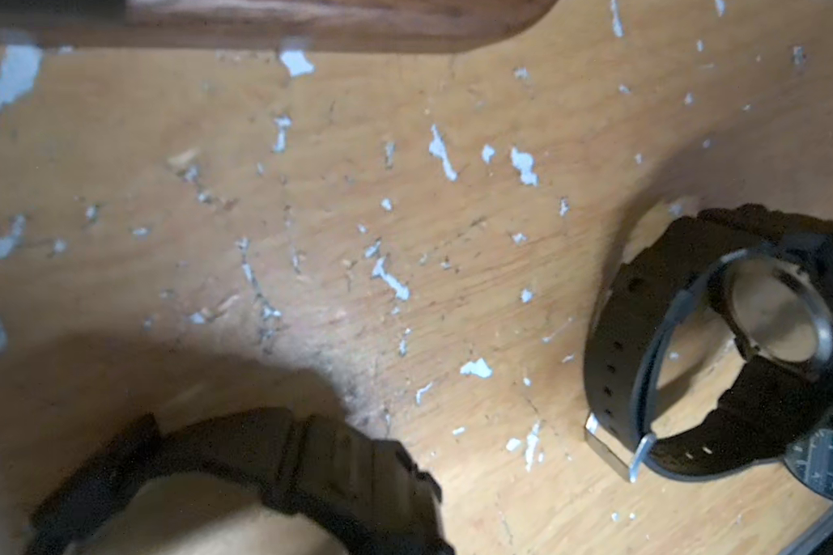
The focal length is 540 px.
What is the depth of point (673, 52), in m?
0.15
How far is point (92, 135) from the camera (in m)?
0.09
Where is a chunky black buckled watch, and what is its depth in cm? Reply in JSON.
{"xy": [784, 273], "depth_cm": 14.8}
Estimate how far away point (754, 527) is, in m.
0.24
